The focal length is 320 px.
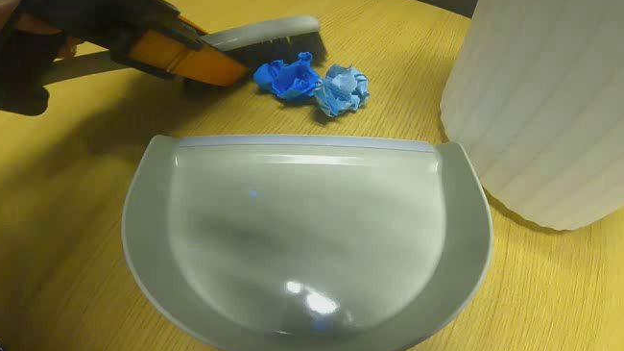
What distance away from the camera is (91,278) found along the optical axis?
0.18m

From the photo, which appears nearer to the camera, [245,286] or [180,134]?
[245,286]

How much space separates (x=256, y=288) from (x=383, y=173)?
0.349ft

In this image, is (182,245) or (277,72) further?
(277,72)

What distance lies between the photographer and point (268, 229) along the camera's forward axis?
17.3 cm

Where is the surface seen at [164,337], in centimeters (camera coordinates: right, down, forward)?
(-9.4, 11.0, 15.8)

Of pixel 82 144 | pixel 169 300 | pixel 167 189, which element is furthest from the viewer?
pixel 82 144

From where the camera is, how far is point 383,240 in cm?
17.0

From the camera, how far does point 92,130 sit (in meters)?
0.27

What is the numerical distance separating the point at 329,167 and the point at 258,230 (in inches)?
2.37

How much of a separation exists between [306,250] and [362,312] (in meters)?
0.05

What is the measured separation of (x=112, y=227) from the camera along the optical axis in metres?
0.20

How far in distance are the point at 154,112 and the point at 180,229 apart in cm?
17.5

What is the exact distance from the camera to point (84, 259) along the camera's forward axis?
0.19 metres

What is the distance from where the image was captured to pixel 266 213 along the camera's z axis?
178 millimetres

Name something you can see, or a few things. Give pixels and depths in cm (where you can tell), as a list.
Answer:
- paper balls (315, 84)
- grey dustpan (305, 233): 17.2 cm
- wooden desktop (560, 329)

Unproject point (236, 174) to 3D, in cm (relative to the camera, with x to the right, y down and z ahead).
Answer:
(-4.5, -0.2, 18.9)

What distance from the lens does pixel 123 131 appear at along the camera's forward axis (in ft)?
0.88
